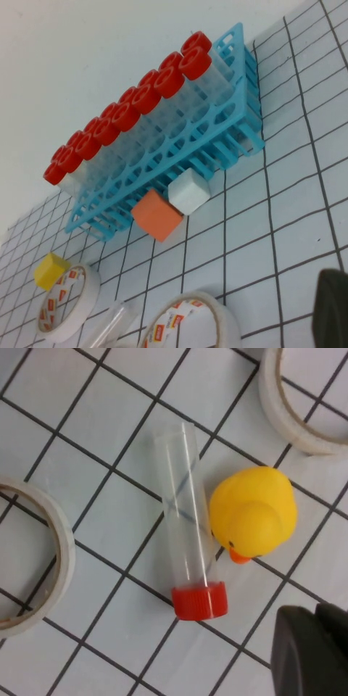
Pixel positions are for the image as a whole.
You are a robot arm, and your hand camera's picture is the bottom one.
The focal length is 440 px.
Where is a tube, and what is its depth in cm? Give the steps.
Location: (186, 530)
Opposite edges: (171, 425), (203, 620)
Span in the image = √((203 − 171)² + (620 − 425)²) = 198 px
True span ≈ 11.1 cm
Distance = focal length × true span ÷ span in the image = 440 × 11.1 ÷ 198 = 24.7 cm
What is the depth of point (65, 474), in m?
0.258
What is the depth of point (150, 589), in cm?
25.3
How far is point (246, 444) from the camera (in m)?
0.254
